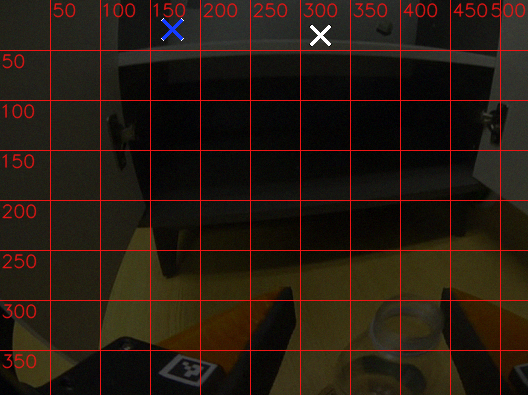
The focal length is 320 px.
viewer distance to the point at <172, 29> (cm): 47.2
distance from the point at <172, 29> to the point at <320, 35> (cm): 27.3
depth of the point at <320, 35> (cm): 48.3
